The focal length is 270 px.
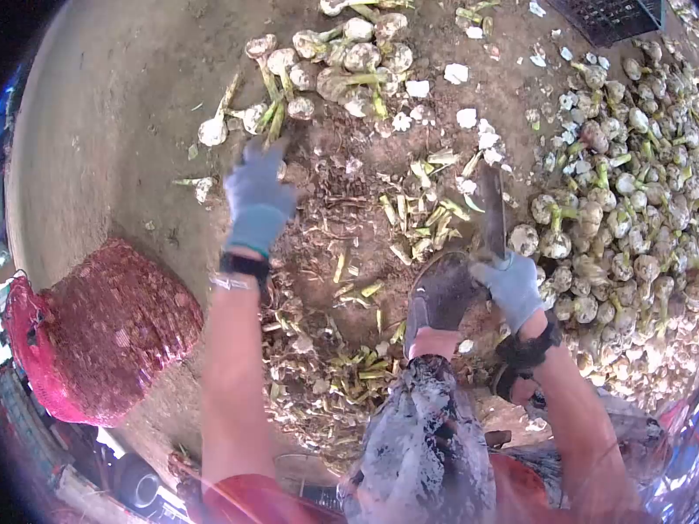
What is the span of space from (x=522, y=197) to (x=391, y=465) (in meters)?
0.47

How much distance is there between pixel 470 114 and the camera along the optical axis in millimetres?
366

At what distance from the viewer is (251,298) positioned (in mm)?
302

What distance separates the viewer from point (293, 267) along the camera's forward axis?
50.9 centimetres

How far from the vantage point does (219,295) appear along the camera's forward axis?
28.1cm

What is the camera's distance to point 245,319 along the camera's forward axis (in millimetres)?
290

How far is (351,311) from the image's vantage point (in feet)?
1.73

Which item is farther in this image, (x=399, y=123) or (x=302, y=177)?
(x=302, y=177)

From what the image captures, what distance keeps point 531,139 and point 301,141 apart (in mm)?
413

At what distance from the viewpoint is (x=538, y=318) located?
261 mm

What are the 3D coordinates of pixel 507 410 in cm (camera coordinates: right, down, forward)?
(44.8, 43.5, 59.5)

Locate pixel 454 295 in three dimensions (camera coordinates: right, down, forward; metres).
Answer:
(0.183, 0.059, 0.448)

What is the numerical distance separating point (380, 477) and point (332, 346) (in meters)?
0.38

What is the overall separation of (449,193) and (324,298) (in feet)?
1.01

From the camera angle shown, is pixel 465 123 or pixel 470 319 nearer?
pixel 465 123

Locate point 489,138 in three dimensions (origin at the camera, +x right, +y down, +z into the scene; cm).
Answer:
(22.7, -20.9, 37.1)

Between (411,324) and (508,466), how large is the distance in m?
0.32

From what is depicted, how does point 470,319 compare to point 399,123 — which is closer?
point 399,123

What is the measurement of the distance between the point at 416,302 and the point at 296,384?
32.5cm

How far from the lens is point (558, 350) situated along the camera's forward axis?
233 millimetres

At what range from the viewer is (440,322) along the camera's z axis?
457mm
